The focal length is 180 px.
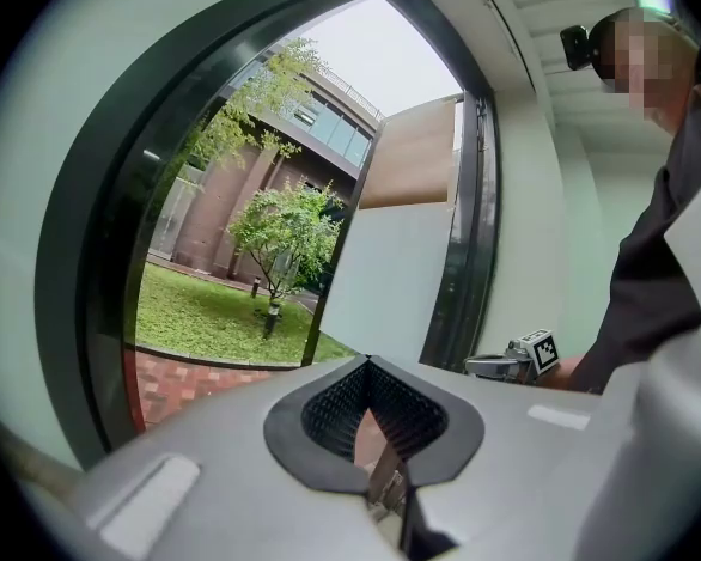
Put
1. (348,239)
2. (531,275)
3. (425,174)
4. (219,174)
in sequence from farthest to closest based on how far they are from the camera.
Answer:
1. (219,174)
2. (348,239)
3. (425,174)
4. (531,275)

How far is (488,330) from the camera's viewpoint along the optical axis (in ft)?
1.856

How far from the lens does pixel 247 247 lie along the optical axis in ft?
10.063

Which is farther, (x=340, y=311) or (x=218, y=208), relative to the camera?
(x=218, y=208)

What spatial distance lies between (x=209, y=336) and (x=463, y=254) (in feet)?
8.737

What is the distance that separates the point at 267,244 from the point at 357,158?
7.727m

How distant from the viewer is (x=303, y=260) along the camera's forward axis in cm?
336.9

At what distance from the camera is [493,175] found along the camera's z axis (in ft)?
1.948

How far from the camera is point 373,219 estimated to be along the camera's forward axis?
101.1cm

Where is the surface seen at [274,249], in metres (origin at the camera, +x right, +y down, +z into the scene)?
(-1.310, -0.526, 2.978)

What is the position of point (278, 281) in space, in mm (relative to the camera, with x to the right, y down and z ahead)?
(-1459, 30, 3539)

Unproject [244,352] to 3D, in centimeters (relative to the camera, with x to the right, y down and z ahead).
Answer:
(-125.8, 85.3, 193.1)

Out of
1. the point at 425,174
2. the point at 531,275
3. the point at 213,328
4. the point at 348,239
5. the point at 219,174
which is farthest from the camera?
the point at 219,174

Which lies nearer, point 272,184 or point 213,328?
point 213,328

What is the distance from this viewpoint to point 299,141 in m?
5.757

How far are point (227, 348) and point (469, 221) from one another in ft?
8.251

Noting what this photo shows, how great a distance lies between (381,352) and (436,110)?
154.4cm

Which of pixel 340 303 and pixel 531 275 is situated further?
pixel 340 303

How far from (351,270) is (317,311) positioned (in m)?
0.354

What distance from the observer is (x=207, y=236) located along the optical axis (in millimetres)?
5218

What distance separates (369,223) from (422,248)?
15.46 inches

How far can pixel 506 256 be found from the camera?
0.564 metres

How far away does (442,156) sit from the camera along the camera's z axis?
2.516ft
